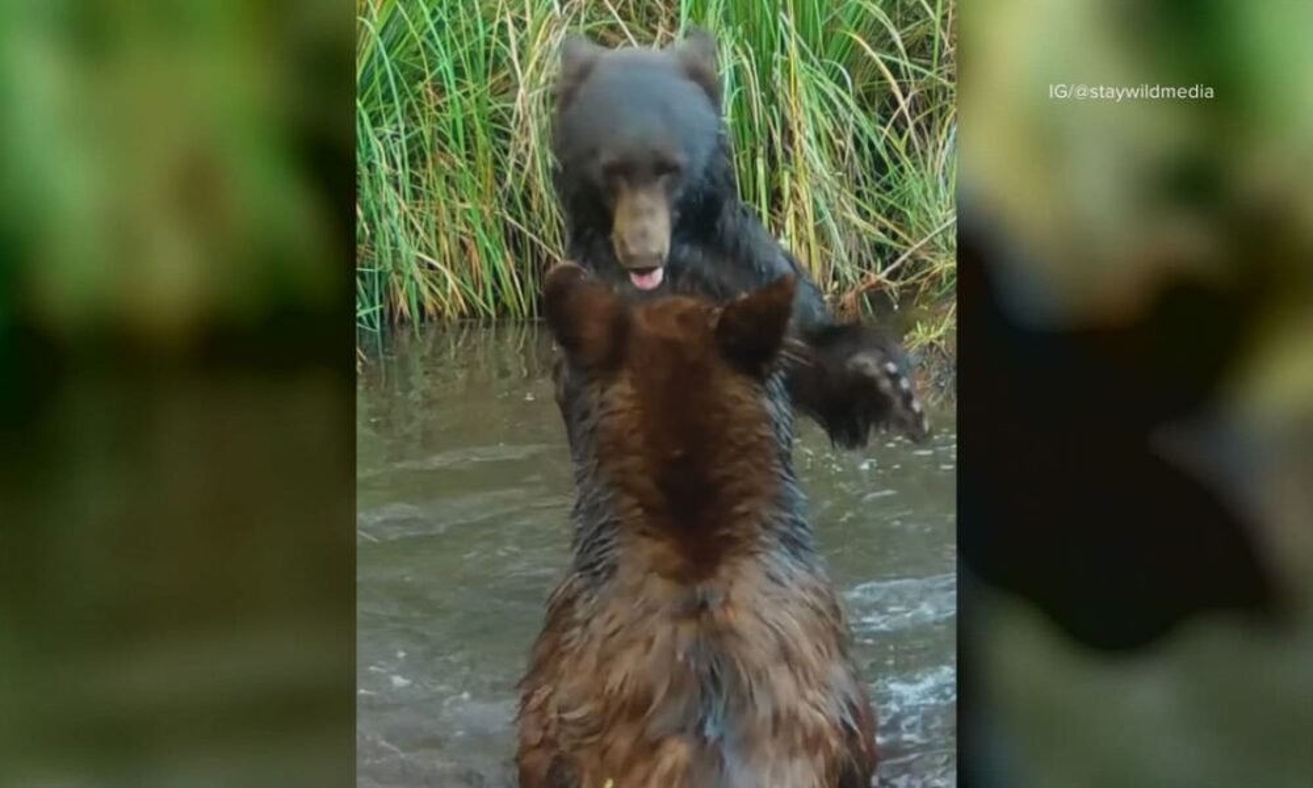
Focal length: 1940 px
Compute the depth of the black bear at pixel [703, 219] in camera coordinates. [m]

Close to 2.78 m.

